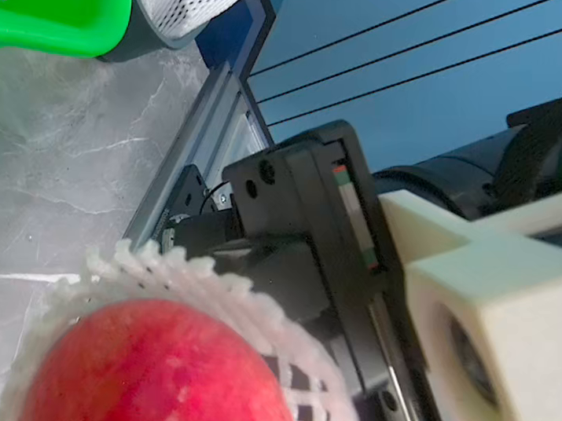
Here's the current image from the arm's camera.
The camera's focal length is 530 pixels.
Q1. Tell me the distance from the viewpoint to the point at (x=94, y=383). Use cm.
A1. 9 centimeters

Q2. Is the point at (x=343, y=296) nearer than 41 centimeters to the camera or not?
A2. yes

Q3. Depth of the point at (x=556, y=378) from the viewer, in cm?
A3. 10 centimeters

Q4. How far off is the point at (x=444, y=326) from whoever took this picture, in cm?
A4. 12 centimeters

